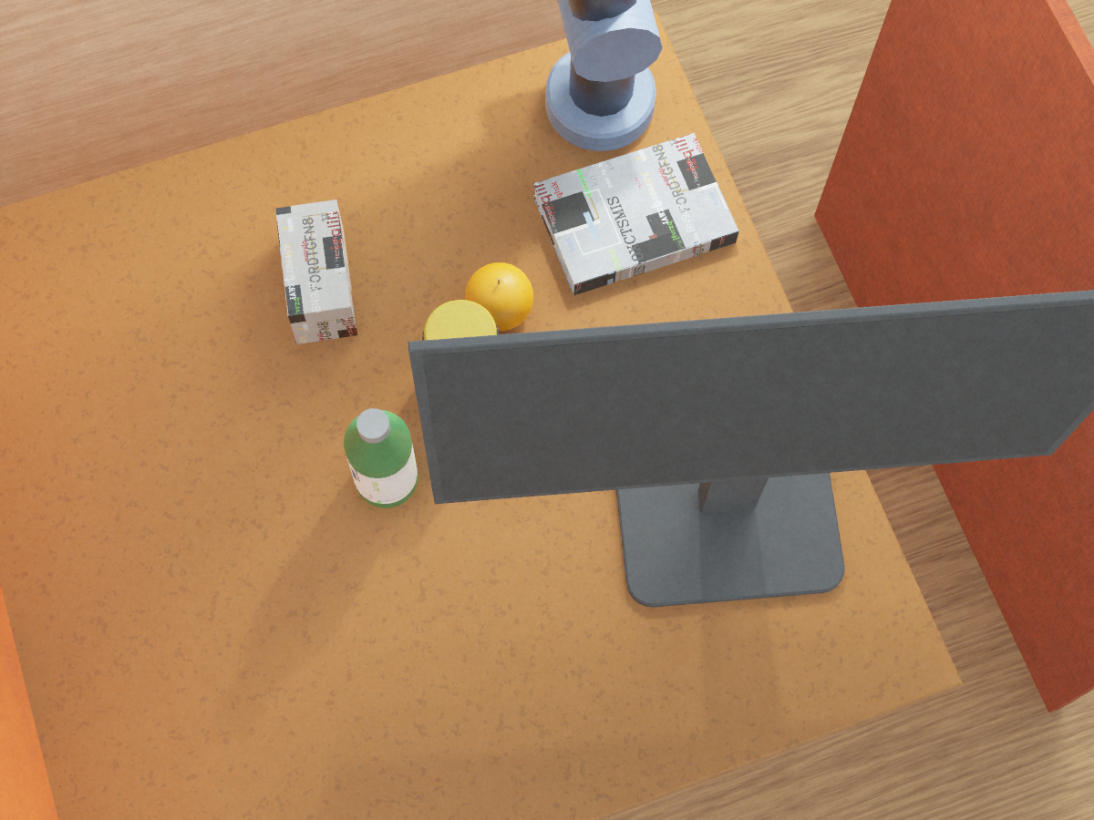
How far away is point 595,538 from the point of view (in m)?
1.618

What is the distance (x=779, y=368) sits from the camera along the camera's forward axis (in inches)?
48.82

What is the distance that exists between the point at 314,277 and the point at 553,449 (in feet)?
1.317

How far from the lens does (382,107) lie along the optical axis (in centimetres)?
179.7

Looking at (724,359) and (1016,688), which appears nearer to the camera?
(724,359)

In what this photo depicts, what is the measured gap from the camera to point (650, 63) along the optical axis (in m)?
1.647

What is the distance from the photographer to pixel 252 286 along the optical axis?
1.714 meters

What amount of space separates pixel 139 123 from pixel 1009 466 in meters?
1.213

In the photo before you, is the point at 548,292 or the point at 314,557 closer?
the point at 314,557

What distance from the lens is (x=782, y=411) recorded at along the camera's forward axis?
1.331m

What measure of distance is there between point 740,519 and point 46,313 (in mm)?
763

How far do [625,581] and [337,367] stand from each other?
0.378 m

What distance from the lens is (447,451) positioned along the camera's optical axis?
135.0 cm

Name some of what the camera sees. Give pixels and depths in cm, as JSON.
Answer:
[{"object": "box", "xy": [315, 271], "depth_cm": 164.1}, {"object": "monitor", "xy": [748, 424], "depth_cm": 135.2}]

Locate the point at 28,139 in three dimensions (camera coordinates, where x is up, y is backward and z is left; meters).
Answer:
(0.322, -1.904, 0.617)

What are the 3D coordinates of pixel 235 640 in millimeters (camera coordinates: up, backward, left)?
(-228, -1575, 307)

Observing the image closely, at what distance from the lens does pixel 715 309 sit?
5.618ft

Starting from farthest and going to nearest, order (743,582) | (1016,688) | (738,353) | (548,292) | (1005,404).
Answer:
1. (1016,688)
2. (548,292)
3. (743,582)
4. (1005,404)
5. (738,353)
